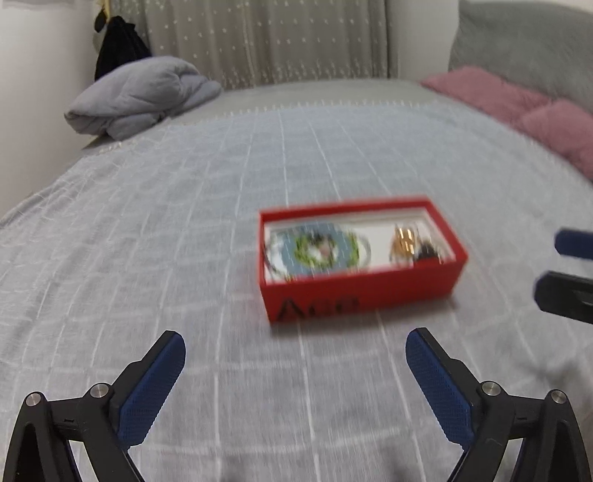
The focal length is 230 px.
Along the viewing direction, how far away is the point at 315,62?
172.9 centimetres
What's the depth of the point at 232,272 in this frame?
27.2 centimetres
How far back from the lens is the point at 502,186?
37.0 centimetres
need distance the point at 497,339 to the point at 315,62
218.6 centimetres
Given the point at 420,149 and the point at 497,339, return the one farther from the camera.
the point at 420,149
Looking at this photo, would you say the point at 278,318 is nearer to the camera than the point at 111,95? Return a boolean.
true
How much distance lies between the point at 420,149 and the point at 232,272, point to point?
45.2 centimetres
